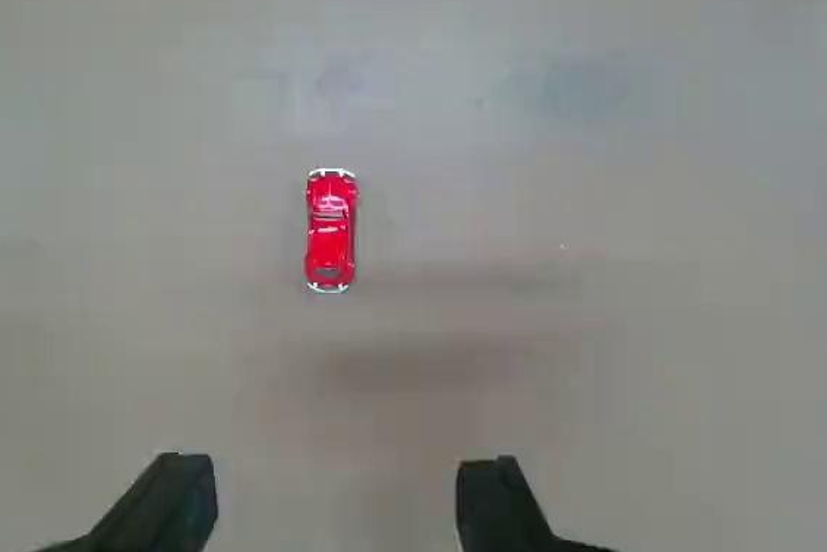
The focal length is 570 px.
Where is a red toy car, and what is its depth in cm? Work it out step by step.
Position in the image: (331, 186)
Edge pixels: (330, 292), (332, 169)
Span in the image = sqrt((332 - 330)^2 + (292 - 169)^2) = 123 px
True span: about 11.6 cm
Depth = focal length * true span / span in the image = 570 * 11.6 / 123 = 53.8 cm
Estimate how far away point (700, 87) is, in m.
0.51
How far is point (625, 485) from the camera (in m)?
0.60
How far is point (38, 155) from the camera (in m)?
0.54
